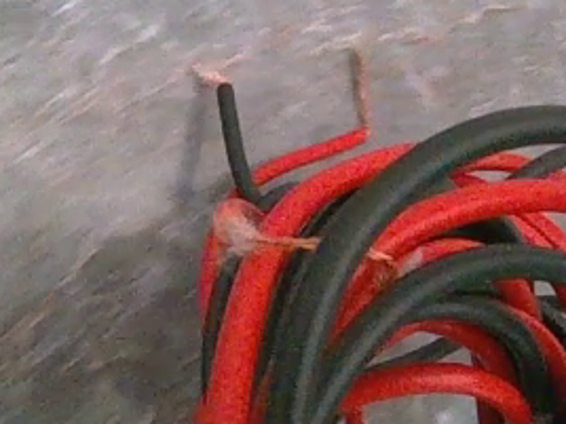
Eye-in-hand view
far object the point at x=550, y=372 vs the point at x=497, y=36: point at x=497, y=36
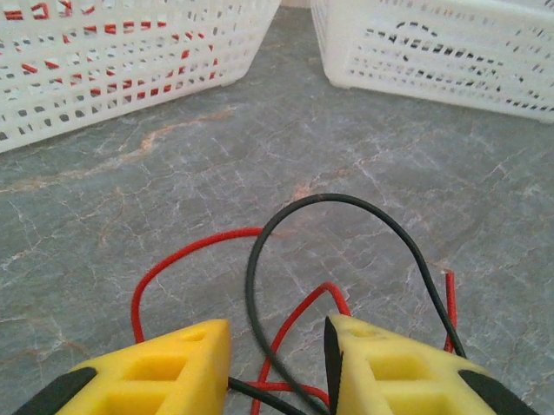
far object the point at x=524, y=244 vs the point at x=39, y=157: point at x=524, y=244
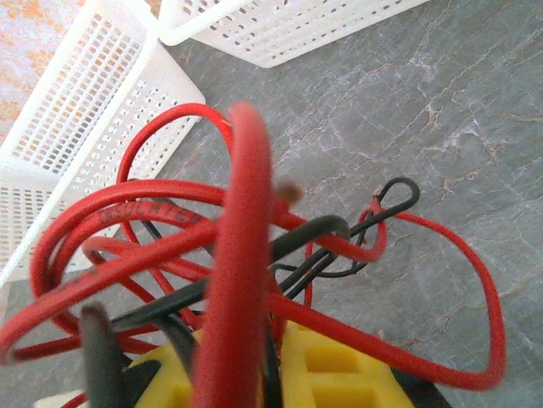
far object the point at x=471, y=329 vs the point at x=13, y=169: point at x=13, y=169
